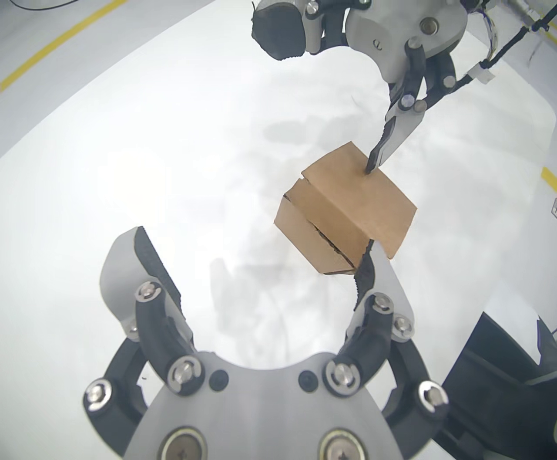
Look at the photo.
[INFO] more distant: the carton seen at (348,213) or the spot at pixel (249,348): spot at pixel (249,348)
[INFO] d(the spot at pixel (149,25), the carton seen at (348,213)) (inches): 68.4
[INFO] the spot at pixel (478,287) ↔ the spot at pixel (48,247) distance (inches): 19.9
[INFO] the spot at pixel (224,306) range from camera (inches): 8.6
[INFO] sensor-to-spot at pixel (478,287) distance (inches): 9.4
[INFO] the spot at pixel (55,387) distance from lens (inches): 7.4
